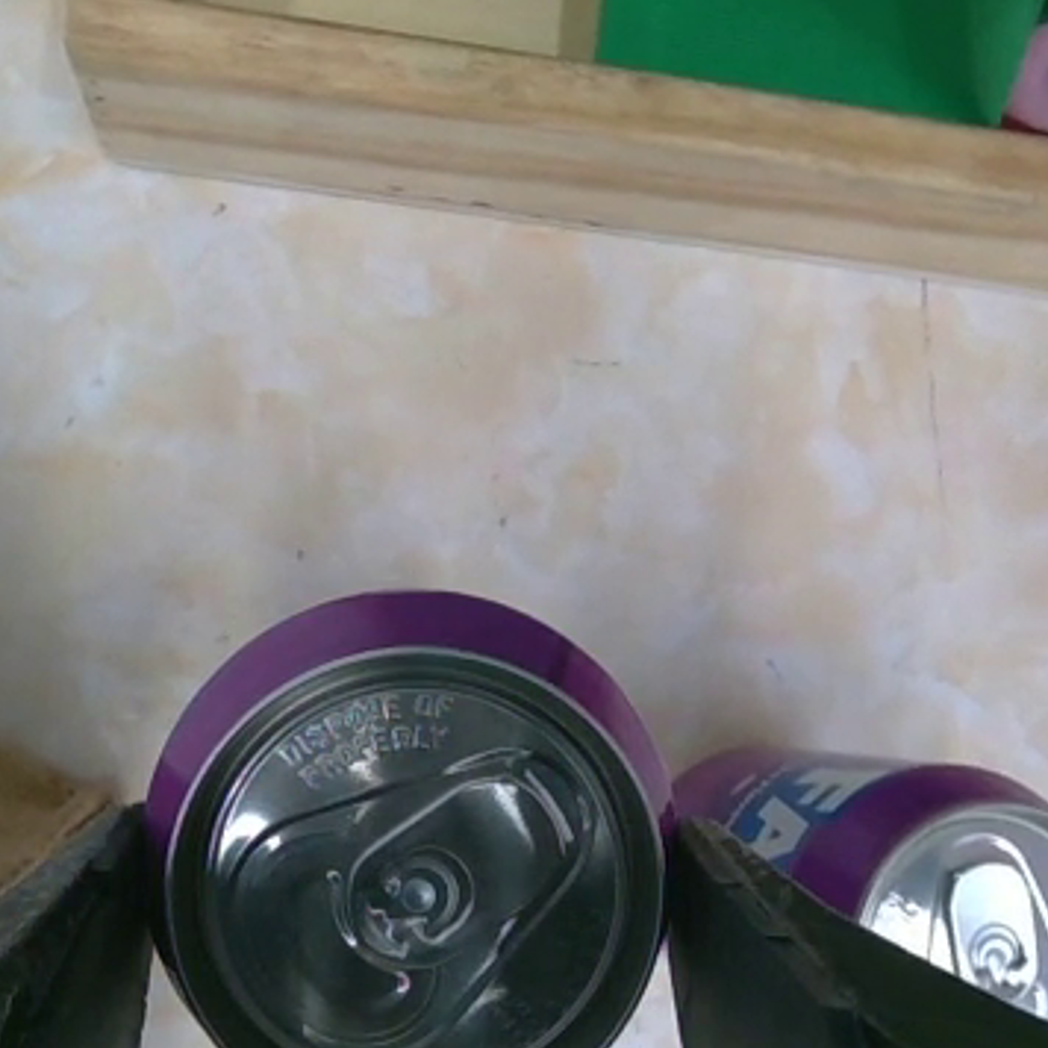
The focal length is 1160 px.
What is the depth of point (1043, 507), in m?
0.323
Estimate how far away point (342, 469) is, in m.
0.297
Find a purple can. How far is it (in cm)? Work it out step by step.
Position in the image: (410, 796)
Endpoints: (163, 864), (663, 864)
Apparent span = 663 - 163 = 500 px
Actual span ~ 5.4 cm
Distance from the camera = focal length * actual span / apparent span = 1160 * 5.4 / 500 = 12.5 cm
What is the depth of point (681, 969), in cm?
13.8
